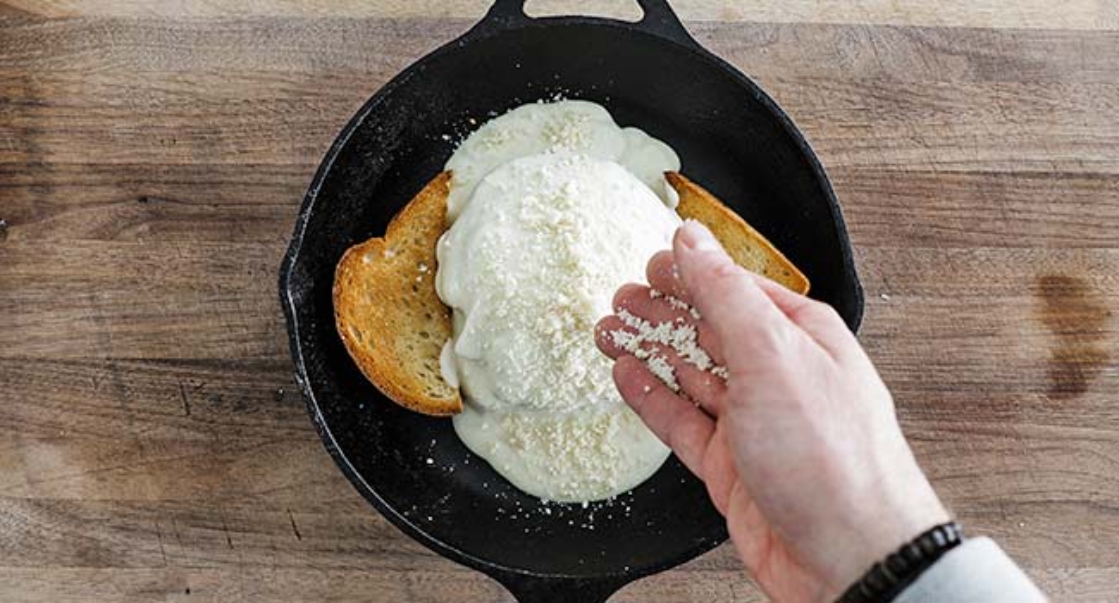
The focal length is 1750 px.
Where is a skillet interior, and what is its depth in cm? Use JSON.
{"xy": [415, 154], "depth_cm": 82.3}
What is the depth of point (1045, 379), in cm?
84.0
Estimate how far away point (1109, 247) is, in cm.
85.1
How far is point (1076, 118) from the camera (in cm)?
85.7
